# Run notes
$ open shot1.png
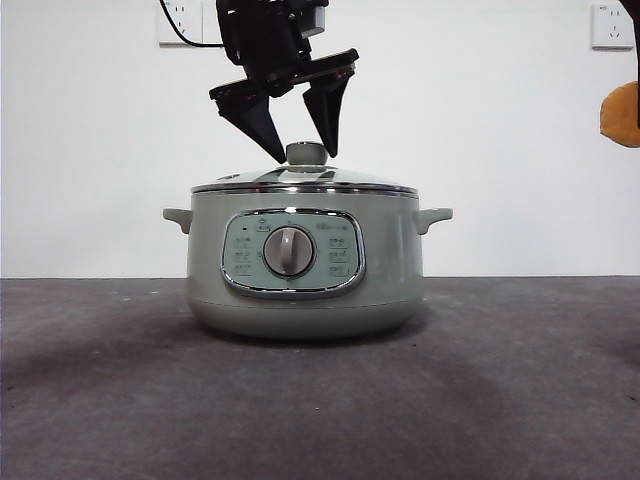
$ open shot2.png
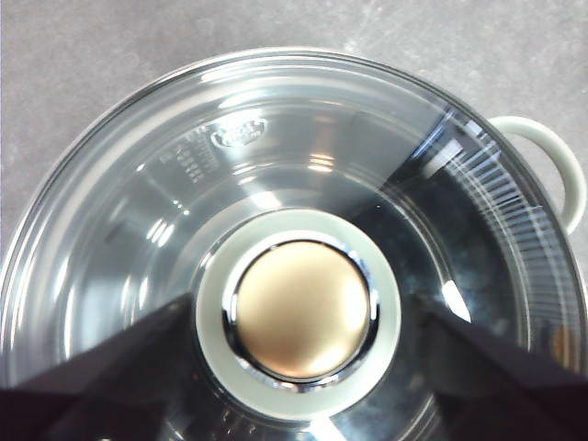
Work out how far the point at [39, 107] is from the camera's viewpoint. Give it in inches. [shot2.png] 13.5
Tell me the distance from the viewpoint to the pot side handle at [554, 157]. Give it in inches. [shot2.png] 8.5
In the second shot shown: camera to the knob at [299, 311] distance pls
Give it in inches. 4.2
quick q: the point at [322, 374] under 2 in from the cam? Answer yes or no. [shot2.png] no
